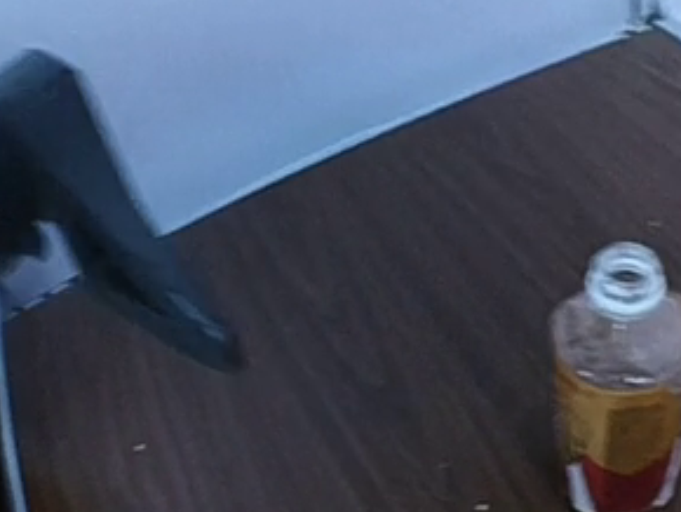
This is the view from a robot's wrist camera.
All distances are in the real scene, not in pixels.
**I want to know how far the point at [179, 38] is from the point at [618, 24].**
roughly 47.0 cm

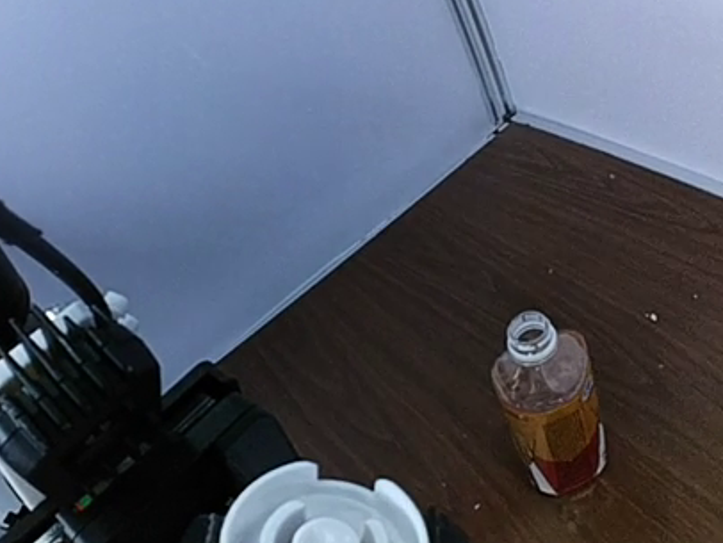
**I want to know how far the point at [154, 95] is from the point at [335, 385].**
roughly 36.7 cm

